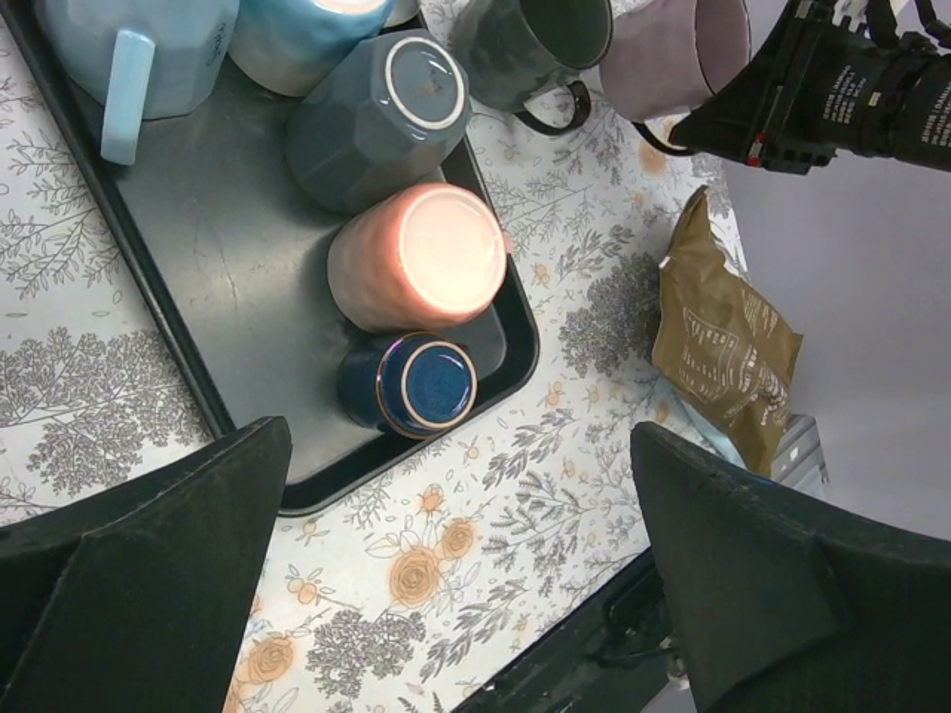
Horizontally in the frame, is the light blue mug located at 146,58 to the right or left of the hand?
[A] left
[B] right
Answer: A
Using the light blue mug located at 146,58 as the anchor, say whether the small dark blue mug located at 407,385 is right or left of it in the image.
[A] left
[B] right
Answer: B
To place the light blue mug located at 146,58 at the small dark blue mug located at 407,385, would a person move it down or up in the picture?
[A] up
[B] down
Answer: B
